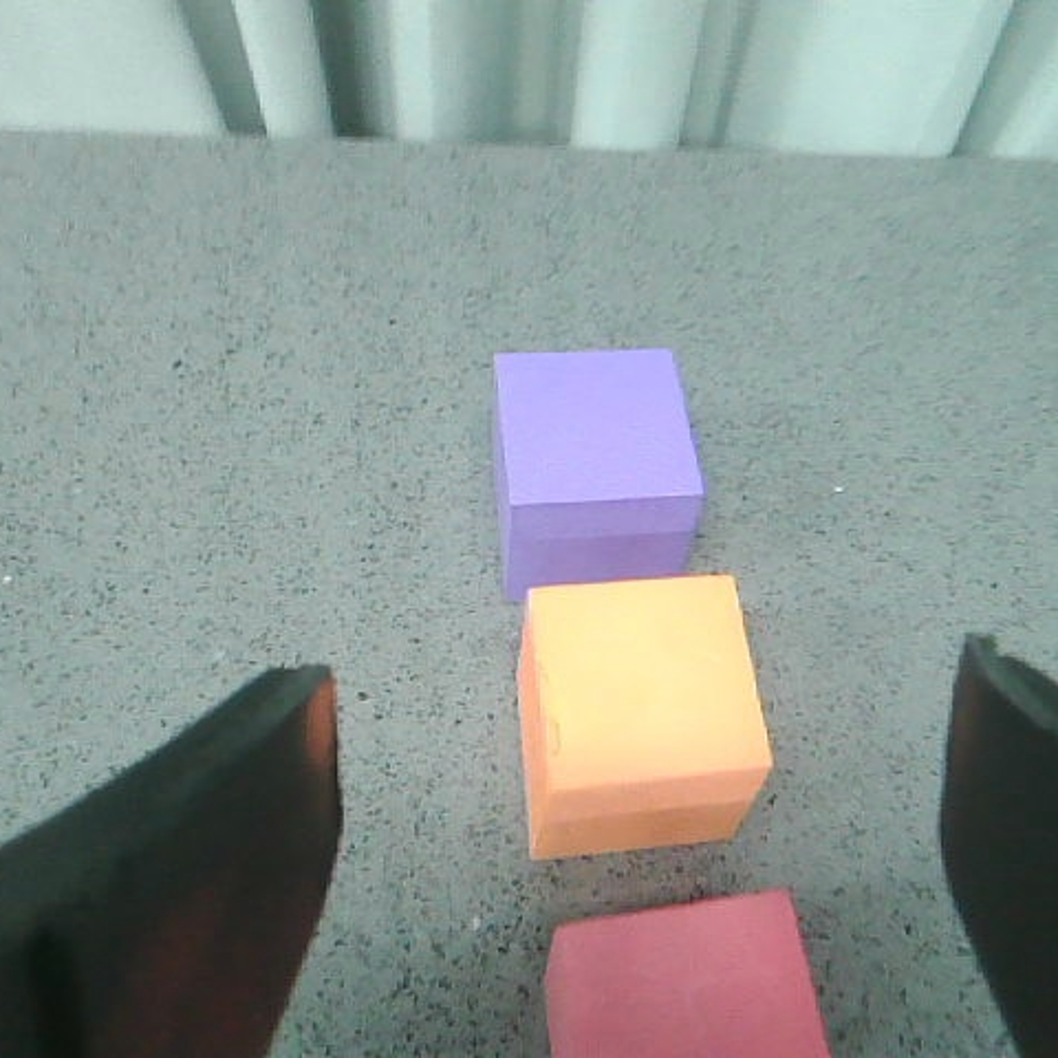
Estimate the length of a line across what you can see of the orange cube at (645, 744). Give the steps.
Real span ~ 7.7 cm
Opposite edges: (632, 581), (654, 845)
Span in pixels = sqrt((654 - 632)**2 + (845 - 581)**2) = 265 px
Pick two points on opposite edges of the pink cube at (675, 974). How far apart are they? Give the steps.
Real span ~ 6.2 cm
Opposite edges: (547, 974), (810, 974)
Span in pixels = 810 - 547 = 263 px
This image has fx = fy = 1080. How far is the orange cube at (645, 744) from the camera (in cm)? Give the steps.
Depth = focal length * real span / span in pixels = 1080 * 7.7 / 265 = 31.4 cm
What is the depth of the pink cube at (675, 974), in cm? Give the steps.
Depth = focal length * real span / span in pixels = 1080 * 6.2 / 263 = 25.5 cm
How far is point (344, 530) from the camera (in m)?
0.38
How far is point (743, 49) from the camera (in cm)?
52.4
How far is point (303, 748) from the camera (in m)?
0.10
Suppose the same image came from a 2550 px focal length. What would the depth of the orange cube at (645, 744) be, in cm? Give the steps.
Depth = focal length * real span / span in pixels = 2550 * 7.7 / 265 = 74.1 cm
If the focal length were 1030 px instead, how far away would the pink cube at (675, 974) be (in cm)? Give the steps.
Depth = focal length * real span / span in pixels = 1030 * 6.2 / 263 = 24.3 cm
